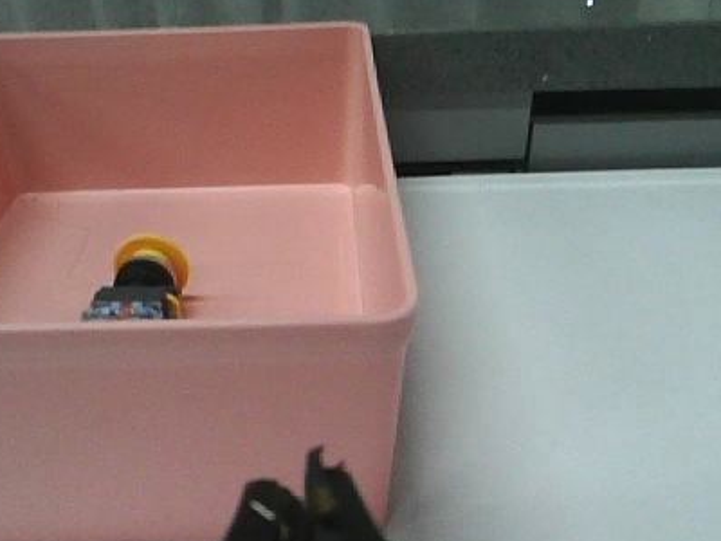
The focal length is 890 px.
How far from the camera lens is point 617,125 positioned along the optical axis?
596mm

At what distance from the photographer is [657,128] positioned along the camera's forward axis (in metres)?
0.599

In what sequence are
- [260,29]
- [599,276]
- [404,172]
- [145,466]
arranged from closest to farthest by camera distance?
[145,466] → [599,276] → [260,29] → [404,172]

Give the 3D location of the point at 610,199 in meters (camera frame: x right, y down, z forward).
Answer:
(0.153, -0.044, 0.568)

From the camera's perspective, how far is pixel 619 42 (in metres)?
0.554

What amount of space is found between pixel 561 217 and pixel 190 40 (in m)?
0.247

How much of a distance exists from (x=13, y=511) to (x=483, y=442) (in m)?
0.187

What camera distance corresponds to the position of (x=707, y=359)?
1.397 ft

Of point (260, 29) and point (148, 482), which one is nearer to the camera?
point (148, 482)

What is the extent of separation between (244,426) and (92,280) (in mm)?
226

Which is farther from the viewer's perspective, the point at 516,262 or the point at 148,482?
the point at 516,262

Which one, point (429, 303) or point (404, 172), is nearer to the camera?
point (429, 303)

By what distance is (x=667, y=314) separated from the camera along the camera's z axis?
18.00 inches

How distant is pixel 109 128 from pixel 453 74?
0.717ft

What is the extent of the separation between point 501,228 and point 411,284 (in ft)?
0.880

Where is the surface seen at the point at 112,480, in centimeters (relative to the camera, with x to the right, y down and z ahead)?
(-8.5, 7.2, 29.9)

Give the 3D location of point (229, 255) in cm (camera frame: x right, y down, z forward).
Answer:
(-7.5, -0.9, 50.5)

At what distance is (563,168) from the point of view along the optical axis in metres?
0.612

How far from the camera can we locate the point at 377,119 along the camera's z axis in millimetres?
406

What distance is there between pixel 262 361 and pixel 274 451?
39mm

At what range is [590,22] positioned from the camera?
0.558 m

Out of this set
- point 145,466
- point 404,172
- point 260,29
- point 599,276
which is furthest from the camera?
point 404,172

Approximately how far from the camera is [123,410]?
0.923 ft
